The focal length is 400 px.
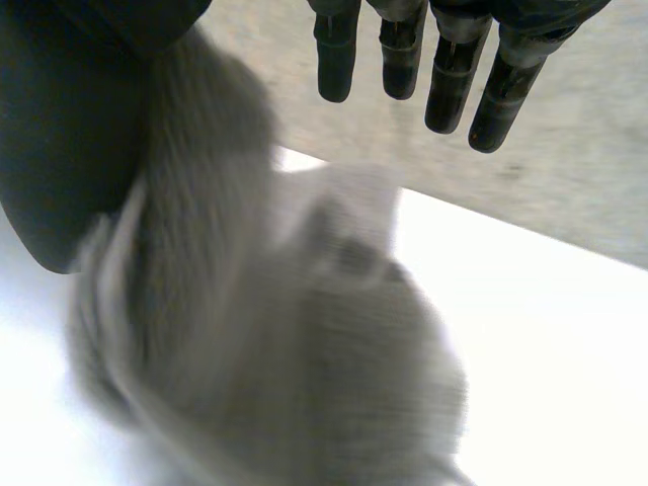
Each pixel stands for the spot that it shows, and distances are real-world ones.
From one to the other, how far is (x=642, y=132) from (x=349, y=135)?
390 millimetres

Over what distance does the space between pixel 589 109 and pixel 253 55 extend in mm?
524

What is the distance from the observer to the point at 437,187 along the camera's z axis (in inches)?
24.09

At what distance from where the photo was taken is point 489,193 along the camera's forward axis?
0.583 m

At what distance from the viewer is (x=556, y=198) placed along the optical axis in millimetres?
548

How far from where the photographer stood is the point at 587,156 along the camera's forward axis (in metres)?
0.522

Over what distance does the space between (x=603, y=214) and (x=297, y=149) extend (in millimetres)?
469

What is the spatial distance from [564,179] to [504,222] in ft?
0.308

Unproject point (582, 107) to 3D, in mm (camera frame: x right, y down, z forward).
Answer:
(341, -172, 514)

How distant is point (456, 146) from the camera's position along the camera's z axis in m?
0.589

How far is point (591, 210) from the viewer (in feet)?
1.746

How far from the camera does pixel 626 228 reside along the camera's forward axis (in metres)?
0.520

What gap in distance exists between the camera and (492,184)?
578 millimetres

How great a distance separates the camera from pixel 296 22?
651 mm

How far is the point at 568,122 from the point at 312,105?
37.9 centimetres

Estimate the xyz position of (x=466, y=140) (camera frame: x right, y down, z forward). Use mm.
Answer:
(213, -146, 582)

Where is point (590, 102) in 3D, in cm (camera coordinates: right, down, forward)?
(34.8, -17.7, 50.9)

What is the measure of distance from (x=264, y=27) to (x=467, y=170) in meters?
0.415
